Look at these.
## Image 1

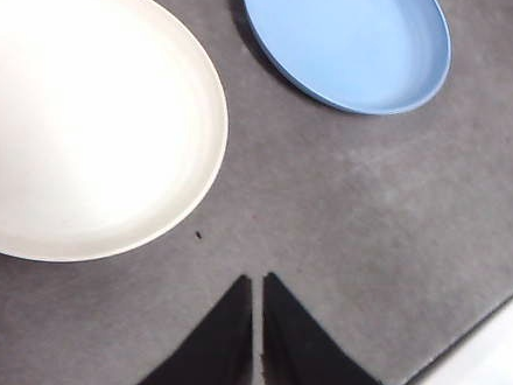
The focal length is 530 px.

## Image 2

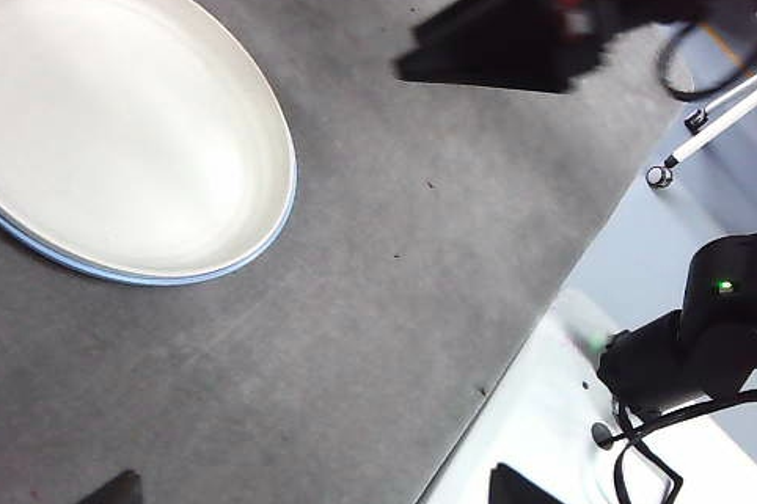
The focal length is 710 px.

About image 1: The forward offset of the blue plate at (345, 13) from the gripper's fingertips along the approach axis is 39.6 centimeters.
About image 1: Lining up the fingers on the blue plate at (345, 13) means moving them 7.9 centimeters right and 3.0 centimeters up.
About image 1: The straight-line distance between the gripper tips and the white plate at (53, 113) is 26.4 centimeters.
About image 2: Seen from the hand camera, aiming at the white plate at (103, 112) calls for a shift up.
